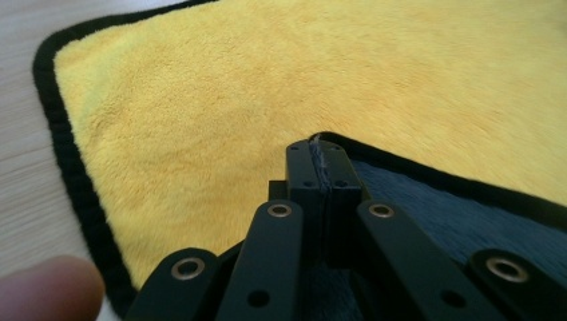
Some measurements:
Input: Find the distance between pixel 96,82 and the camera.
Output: 16.2 centimetres
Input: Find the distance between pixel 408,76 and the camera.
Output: 18.3 centimetres
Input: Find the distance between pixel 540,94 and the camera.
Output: 18.5 centimetres
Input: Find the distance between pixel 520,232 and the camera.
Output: 11.4 centimetres
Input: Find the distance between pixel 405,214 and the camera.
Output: 7.3 centimetres
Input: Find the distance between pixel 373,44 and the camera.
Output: 19.6 centimetres
